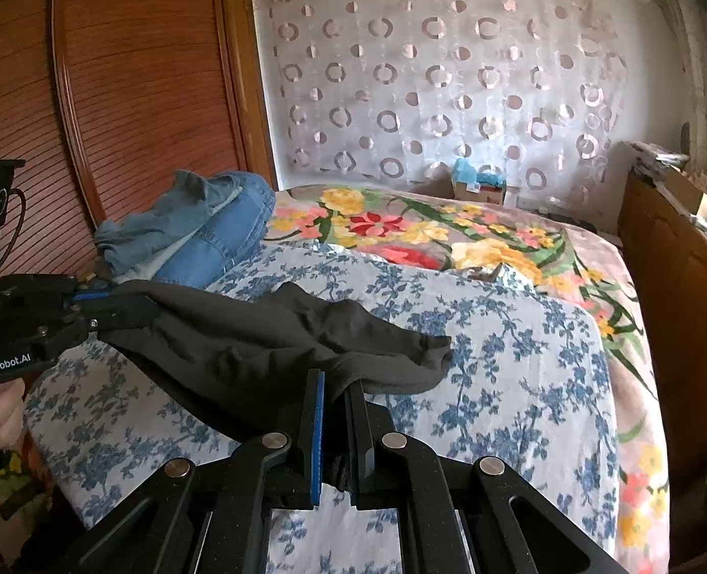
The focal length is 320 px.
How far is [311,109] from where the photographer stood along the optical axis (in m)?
1.921

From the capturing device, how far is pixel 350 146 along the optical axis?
79.09 inches

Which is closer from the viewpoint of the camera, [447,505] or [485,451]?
[447,505]

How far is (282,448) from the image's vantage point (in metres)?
0.073

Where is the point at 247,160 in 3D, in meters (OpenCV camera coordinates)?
(-0.446, -0.551, 1.252)

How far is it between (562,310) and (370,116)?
6.080ft

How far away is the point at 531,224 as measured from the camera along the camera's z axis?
1.195m

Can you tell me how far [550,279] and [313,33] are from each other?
1.921 metres

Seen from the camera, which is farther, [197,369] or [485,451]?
[485,451]

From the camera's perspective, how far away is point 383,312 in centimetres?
37.9

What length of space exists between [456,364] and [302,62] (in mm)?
2138

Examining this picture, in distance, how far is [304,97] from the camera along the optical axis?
6.170 ft

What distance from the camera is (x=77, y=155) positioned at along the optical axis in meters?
0.566

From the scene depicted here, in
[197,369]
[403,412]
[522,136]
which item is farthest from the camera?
[522,136]

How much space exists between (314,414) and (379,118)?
2.062m

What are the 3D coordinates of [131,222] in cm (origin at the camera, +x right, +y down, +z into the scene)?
(-30.3, -9.4, 35.9)

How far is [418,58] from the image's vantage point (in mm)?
1503

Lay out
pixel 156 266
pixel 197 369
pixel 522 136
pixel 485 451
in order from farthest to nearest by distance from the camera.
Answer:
pixel 522 136 → pixel 156 266 → pixel 485 451 → pixel 197 369

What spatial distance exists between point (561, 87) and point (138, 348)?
2.086m

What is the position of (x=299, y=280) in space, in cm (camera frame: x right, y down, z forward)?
(-7.4, -0.9, 44.0)

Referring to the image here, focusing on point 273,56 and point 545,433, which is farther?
point 273,56

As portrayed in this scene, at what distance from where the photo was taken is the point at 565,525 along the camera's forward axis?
44mm

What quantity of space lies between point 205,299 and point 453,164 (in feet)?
6.457
